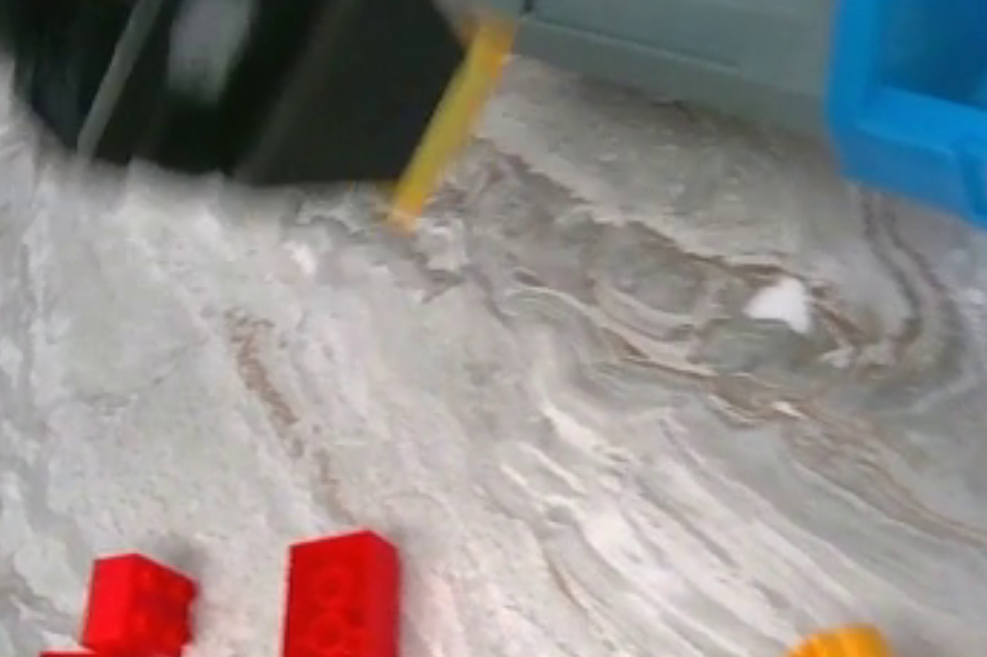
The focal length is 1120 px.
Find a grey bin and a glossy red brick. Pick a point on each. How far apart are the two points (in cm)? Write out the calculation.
Grey bin: pixel (601, 4), depth ≈ 37.1 cm
Glossy red brick: pixel (339, 652), depth ≈ 34.8 cm
Gap in the image plane ≈ 22.6 cm
Depth gap = 37.1 - 34.8 = 2.3 cm
Total distance = √(gap in the image plane² + depth gap²) = √(22.6² + 2.3²) = 22.7 cm
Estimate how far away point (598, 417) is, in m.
0.369
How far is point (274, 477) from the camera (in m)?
0.417
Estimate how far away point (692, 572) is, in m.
0.333
